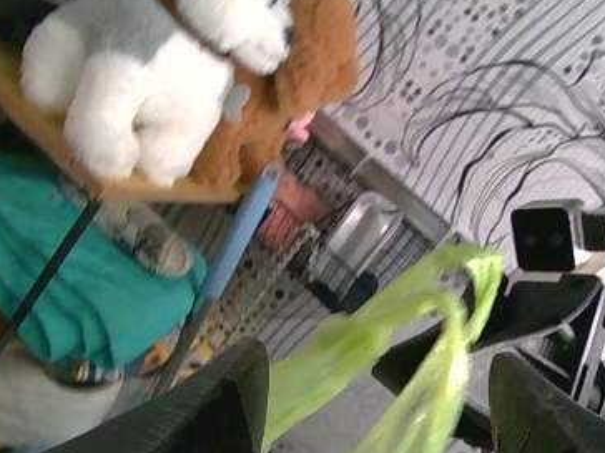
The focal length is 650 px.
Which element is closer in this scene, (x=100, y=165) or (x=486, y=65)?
(x=100, y=165)

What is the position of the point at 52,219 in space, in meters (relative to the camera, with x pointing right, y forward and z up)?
(-0.222, 0.613, 0.004)

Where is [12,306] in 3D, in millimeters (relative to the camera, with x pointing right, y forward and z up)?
(-233, 550, -66)

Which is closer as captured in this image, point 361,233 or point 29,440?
point 29,440

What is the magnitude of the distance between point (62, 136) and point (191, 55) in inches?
4.55

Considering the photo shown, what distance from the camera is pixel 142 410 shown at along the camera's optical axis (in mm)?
102

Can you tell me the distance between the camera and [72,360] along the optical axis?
0.581 m

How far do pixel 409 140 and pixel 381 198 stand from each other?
13.7cm

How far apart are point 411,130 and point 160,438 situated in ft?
2.755

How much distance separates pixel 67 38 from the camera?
53.1 cm

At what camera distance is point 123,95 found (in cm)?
51.1

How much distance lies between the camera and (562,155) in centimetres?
80.4

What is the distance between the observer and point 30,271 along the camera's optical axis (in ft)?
1.843

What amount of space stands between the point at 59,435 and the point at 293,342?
0.378 meters

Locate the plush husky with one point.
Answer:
(158, 40)

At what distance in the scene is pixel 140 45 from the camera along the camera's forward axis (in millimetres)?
506

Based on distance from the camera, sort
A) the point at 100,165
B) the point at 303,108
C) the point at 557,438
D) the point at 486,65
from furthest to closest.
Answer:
the point at 486,65 > the point at 303,108 > the point at 100,165 > the point at 557,438

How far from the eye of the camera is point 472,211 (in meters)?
0.854
